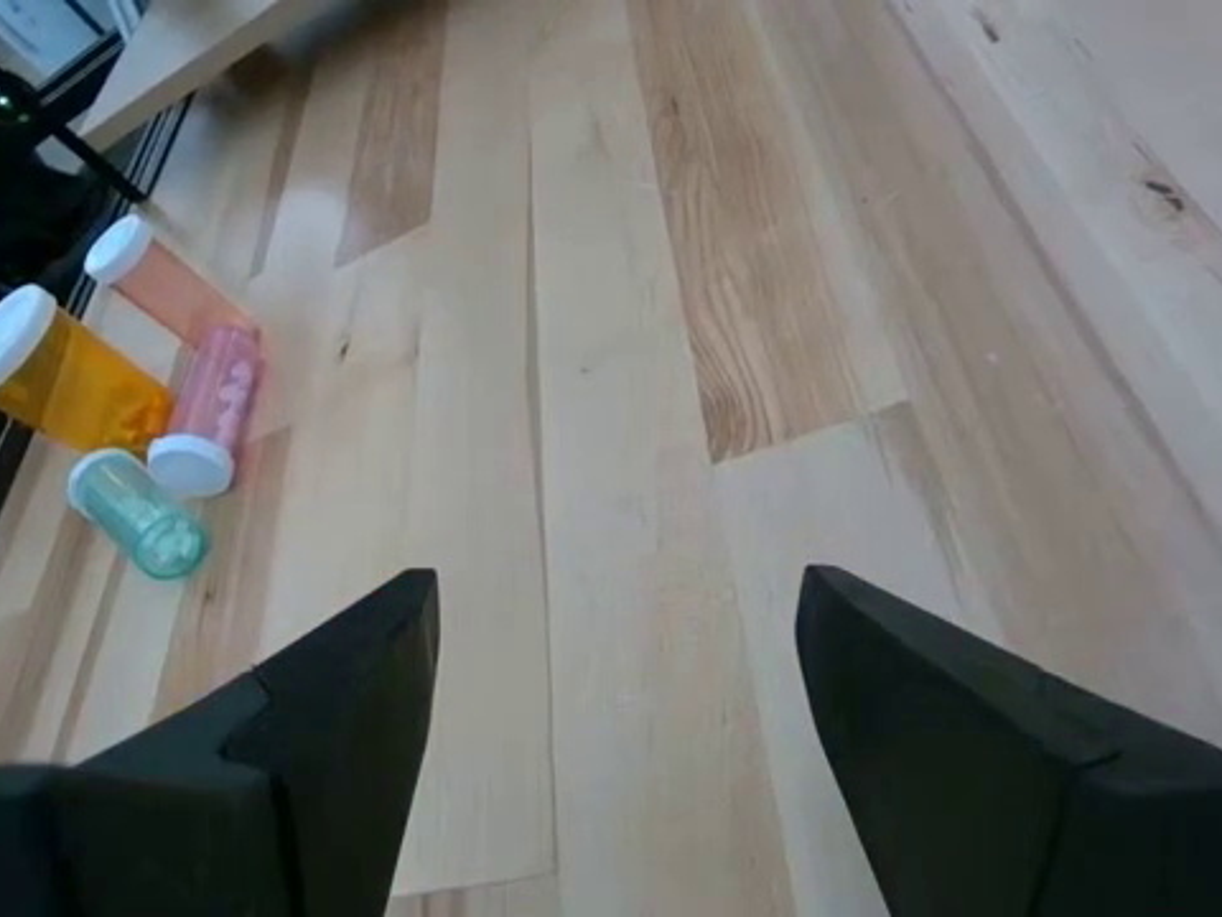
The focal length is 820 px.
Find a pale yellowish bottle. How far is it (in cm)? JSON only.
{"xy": [34, 365], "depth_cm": 27.6}
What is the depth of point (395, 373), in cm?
26.9
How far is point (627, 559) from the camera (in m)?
0.187
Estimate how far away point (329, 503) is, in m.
0.250
